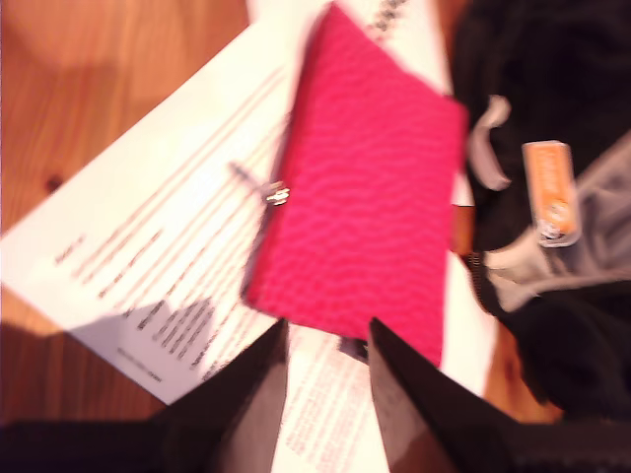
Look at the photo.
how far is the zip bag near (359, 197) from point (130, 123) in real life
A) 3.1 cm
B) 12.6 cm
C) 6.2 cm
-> B
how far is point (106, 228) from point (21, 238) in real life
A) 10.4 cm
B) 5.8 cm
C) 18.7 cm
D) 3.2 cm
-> D
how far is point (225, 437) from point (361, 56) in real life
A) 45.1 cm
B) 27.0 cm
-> B
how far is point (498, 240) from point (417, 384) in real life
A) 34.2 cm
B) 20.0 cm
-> A
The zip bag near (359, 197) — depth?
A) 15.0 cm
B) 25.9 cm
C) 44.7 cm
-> B
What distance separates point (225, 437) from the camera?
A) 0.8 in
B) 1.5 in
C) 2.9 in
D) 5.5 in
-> C
